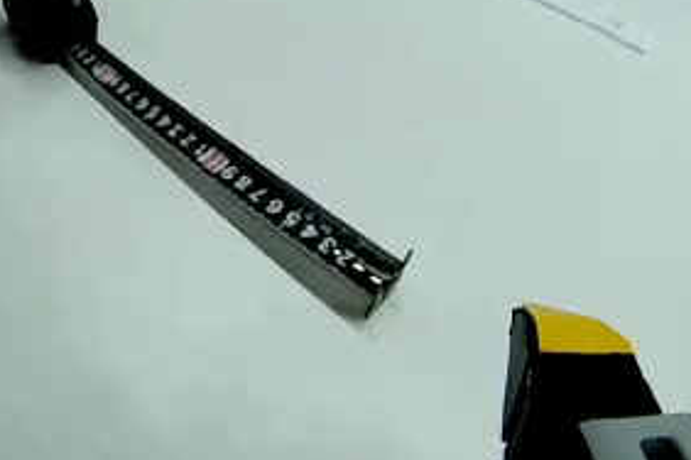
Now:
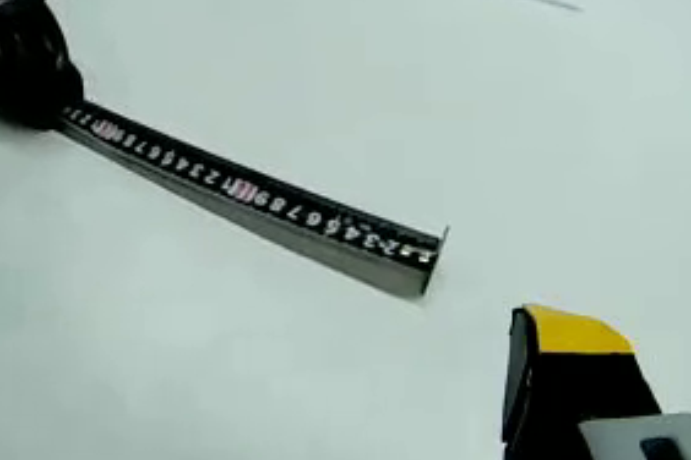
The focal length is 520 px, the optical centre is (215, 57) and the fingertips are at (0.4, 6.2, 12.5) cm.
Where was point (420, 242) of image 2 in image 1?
[379, 260]
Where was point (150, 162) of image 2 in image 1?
[135, 113]
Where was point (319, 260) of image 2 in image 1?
[269, 253]
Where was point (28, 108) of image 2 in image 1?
[36, 39]
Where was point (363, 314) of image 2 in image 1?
[295, 321]
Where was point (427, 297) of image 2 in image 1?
[373, 321]
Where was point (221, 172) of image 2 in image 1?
[198, 137]
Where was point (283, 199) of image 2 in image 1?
[250, 178]
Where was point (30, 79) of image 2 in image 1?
[45, 10]
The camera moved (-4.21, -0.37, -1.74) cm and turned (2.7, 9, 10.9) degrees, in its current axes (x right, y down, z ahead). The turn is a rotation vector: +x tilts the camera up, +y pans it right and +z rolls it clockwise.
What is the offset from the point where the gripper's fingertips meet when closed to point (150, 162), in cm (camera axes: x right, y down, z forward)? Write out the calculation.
Same point in image 1: (135, 113)
Lens distortion: small
Without the rotation = (135, 113) rotated by (-2.7, -9, -10.9) degrees = (63, 163)
Shift in x = 63 − 150 = -87 px
Pixels from centre = 63 − 215 = -152 px
Depth = (focal length × move right − pixels from centre × move ahead) ÷ shift = (520 × (-4.21) − (-152) × (-1.74)) ÷ (-87) = (-2189.2 − 264.48) ÷ (-87) = -2453.68 ÷ (-87) = 28.2 cm
Right of the camera = (x − centre x) × depth ÷ focal length = (150 − 215) × 28.2 ÷ 520 = -3.5 cm
Down from the camera = (y − centre y) × depth ÷ focal length = (162 − 57) × 28.2 ÷ 520 = 5.7 cm
Offset = (right, down, depth) − fingertips = (-3.5, 5.7, 28.2) − (0.4, 6.2, 12.5) = (-3.9, -0.5, 15.7) cm
Between the fingers? no
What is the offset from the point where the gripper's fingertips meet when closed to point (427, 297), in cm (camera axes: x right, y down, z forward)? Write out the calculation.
Same point in image 1: (373, 321)
Lens distortion: too large to triangulate
Depth by eye ≈ 20.0 cm
Right of the camera ≈ 9.4 cm
Down from the camera ≈ 10.7 cm
Offset = (right, down, depth) − fingertips = (9.4, 10.7, 20.0) − (0.4, 6.2, 12.5) = (9.0, 4.5, 7.5) cm
Between the fingers? no
